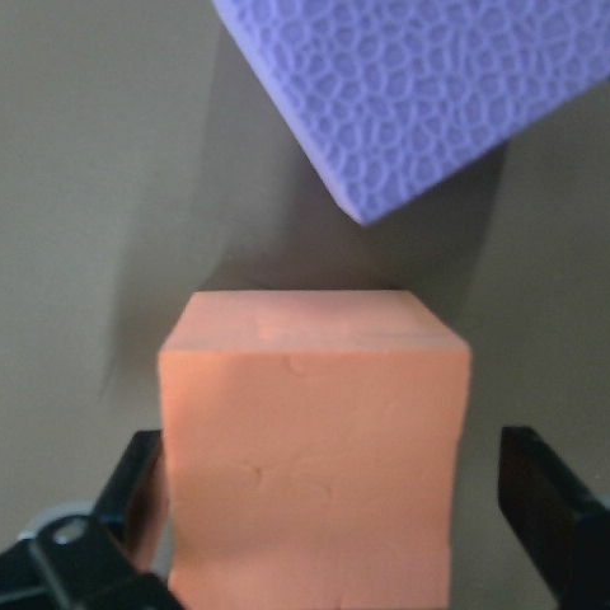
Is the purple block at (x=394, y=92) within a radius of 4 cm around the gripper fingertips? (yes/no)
no

